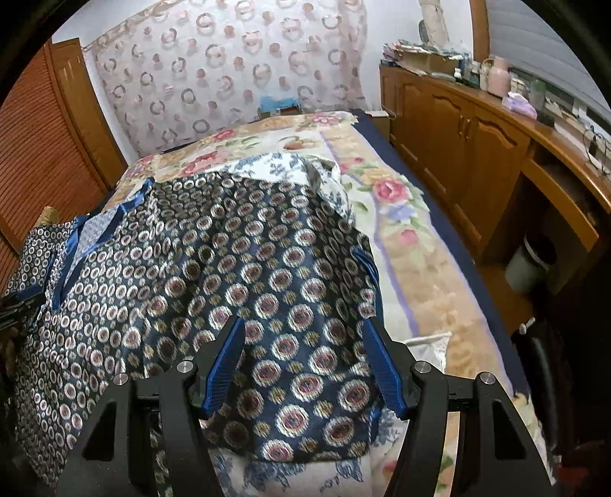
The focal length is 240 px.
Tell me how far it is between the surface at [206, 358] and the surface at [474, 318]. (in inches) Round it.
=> 20 inches
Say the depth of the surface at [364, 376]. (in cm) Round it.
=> 13 centimeters
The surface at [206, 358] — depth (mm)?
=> 80 millimeters
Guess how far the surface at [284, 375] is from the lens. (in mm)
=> 131 millimeters
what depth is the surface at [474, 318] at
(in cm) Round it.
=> 38 centimeters
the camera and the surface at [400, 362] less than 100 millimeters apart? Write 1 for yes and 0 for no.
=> 1
